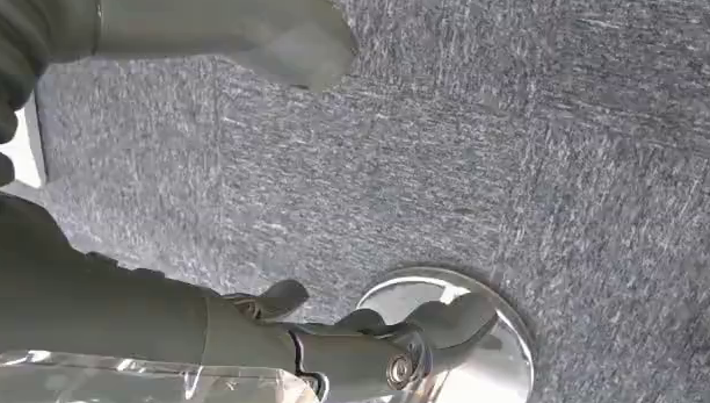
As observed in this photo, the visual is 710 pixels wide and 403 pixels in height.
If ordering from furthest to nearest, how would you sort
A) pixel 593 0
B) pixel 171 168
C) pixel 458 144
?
pixel 171 168 → pixel 458 144 → pixel 593 0

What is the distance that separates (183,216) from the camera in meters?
1.060

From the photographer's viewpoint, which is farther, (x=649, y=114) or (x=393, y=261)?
(x=393, y=261)

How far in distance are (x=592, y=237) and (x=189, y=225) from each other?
2.530 feet

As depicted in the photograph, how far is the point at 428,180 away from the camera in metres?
0.776

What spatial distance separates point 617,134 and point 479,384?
47.2 cm

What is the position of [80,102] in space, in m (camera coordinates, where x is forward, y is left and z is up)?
(1.057, 0.579, 0.209)

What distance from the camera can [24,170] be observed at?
4.017 feet

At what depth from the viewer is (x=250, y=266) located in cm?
103.3

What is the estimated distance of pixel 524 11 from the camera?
0.620 metres

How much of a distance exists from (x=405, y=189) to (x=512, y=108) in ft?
0.696

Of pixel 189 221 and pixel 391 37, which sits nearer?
pixel 391 37

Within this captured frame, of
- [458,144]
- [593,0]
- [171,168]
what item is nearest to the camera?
[593,0]

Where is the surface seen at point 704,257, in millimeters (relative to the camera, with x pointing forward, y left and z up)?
(646, -457, -73)

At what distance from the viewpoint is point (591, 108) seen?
63.3 cm

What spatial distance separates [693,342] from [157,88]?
3.194ft

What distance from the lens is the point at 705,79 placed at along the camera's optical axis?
56.6 centimetres

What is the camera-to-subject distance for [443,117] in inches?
28.51

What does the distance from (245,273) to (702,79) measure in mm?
844

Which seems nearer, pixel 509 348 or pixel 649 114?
pixel 649 114

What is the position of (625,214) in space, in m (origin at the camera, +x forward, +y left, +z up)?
(0.668, -0.365, -0.017)

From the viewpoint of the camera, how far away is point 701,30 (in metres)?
0.550

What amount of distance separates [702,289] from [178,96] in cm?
89.4
